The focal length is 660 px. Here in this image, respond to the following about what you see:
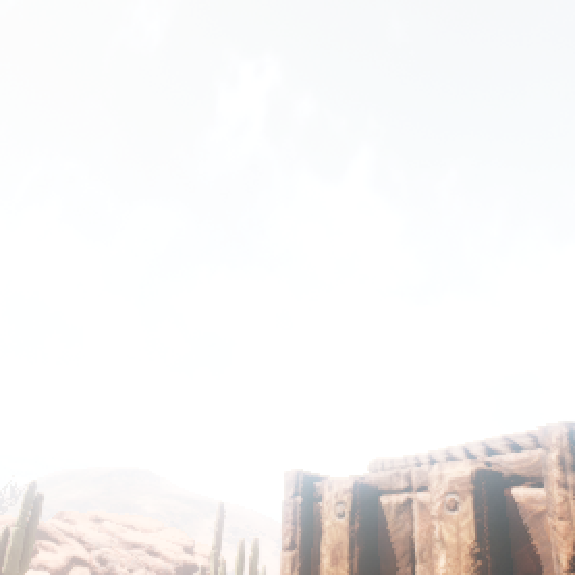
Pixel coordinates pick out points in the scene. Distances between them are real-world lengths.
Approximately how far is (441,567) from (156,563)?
96.8 feet

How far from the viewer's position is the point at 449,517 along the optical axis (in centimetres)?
108

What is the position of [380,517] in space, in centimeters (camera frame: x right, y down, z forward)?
(15, 41, 127)

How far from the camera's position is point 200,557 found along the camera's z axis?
1238 inches

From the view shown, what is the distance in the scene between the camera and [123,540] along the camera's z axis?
2893 centimetres

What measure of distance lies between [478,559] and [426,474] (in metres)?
0.20

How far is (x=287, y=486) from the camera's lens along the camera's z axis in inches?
57.3

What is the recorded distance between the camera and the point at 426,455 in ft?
4.13

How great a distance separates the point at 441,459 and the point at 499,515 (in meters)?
0.18

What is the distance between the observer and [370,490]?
129 centimetres

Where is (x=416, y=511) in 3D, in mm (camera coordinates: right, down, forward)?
(200, 380, 1209)

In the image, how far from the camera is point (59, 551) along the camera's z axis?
27357 mm

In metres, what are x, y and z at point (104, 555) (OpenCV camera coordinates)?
(-7.95, 11.39, 27.51)

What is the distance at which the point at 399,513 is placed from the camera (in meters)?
1.24

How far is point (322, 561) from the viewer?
1.28 meters
